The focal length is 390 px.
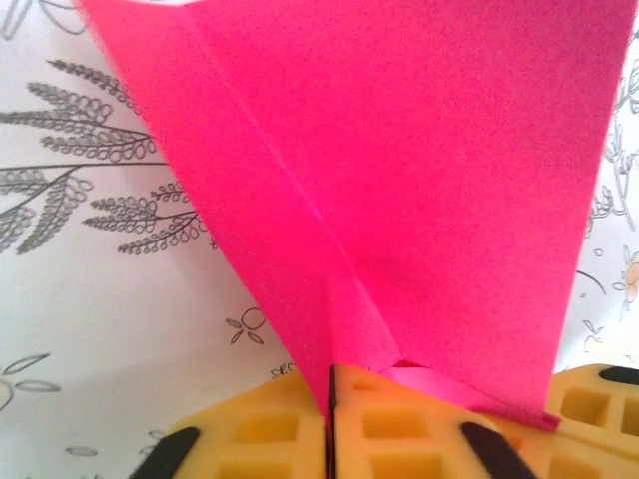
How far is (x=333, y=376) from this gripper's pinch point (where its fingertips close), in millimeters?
12

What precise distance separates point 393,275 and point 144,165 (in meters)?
0.064

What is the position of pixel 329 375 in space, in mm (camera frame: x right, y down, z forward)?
(2, 29, 84)

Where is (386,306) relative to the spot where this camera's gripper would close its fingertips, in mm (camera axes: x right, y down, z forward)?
(16, -16, 12)

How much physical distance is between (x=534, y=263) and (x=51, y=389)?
0.103 meters

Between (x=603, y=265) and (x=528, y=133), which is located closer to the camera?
(x=528, y=133)

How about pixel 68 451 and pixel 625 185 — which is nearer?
pixel 68 451

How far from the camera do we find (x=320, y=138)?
0.295 ft

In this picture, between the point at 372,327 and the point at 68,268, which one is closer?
the point at 68,268

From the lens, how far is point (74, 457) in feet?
0.261

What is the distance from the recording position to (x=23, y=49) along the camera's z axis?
66 mm

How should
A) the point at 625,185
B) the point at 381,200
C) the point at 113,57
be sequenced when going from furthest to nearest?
the point at 625,185 > the point at 381,200 > the point at 113,57

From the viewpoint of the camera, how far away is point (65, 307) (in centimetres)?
7.5

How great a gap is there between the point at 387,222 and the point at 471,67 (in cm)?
3.8

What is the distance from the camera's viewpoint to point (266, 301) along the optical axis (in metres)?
0.094

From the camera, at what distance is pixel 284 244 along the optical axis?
0.094m

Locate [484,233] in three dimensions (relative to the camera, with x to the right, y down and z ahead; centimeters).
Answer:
(3.6, -0.2, 8.7)

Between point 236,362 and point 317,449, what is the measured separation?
0.037 metres

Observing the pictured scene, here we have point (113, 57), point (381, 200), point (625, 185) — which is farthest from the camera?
point (625, 185)

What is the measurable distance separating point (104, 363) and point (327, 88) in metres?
0.075

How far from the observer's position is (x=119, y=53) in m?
0.073

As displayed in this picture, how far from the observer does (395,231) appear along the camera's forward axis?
0.313 ft

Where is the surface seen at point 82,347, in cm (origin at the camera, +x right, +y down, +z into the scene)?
(-4.8, 2.2, 7.7)

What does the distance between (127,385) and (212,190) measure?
0.046m

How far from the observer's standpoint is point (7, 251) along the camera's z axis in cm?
6.9

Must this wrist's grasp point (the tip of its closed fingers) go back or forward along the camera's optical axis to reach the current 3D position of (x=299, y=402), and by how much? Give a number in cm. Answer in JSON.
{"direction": "back", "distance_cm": 1.9}

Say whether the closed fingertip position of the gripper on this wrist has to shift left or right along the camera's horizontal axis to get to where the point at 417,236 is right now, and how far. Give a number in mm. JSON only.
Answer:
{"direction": "right", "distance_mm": 21}
